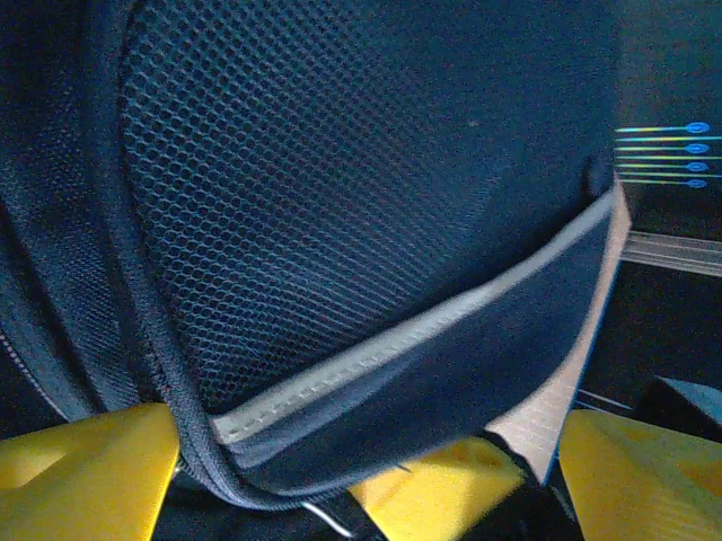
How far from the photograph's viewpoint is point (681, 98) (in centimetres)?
43.1

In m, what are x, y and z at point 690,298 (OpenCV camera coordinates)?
(0.501, 0.043, 0.659)

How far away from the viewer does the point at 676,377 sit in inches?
24.90

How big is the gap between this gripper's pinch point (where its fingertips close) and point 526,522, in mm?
115

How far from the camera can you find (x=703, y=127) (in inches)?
17.91

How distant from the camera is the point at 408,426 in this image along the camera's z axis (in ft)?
0.444

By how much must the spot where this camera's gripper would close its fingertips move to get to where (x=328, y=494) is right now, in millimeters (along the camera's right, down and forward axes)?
(-10, 29, 29)

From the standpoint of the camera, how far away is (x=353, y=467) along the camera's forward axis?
0.403 ft

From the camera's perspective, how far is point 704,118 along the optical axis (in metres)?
0.444

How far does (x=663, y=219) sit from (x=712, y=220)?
0.188 feet

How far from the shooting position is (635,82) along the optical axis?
436mm

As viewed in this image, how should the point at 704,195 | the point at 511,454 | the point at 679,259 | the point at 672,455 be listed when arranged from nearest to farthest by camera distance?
1. the point at 672,455
2. the point at 511,454
3. the point at 704,195
4. the point at 679,259

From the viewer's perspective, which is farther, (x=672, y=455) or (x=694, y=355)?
(x=694, y=355)

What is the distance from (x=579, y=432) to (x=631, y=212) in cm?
69.1

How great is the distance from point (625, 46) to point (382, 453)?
0.449 meters

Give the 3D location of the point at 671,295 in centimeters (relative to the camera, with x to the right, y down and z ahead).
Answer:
(48.2, 4.0, 67.3)

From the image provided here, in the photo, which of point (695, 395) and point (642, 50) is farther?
point (642, 50)

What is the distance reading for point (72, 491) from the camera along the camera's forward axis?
6.3cm

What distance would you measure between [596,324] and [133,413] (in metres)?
0.709

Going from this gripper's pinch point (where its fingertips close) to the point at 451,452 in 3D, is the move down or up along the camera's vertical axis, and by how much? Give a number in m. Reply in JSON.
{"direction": "down", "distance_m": 0.031}

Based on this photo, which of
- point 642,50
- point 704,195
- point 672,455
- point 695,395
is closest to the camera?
point 672,455

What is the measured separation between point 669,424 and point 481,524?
0.244ft

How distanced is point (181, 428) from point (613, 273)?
743 millimetres

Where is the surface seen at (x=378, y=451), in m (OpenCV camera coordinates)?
(0.005, 0.053, 0.128)

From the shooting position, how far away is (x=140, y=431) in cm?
8.1

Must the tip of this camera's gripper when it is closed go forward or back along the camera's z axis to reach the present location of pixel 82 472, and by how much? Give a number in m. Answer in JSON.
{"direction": "back", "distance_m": 0.028}

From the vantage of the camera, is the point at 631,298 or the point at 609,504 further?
the point at 631,298
